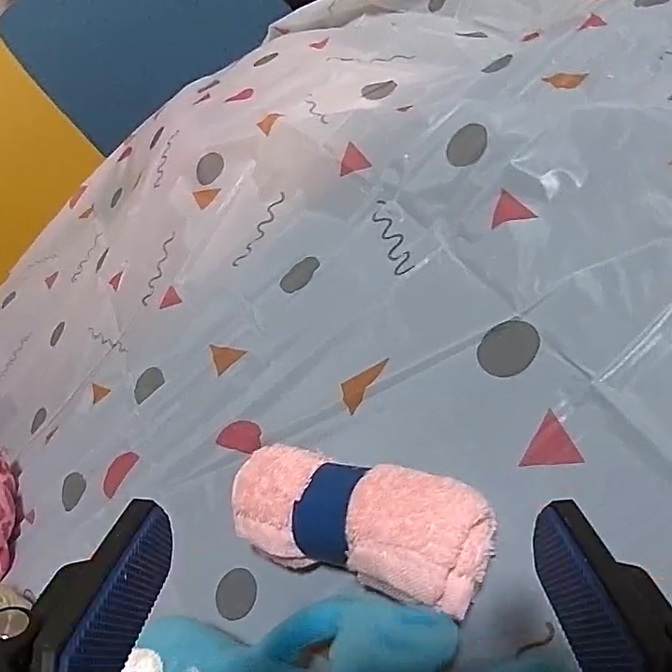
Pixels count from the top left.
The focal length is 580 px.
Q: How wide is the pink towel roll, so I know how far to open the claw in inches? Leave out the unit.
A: 1.6
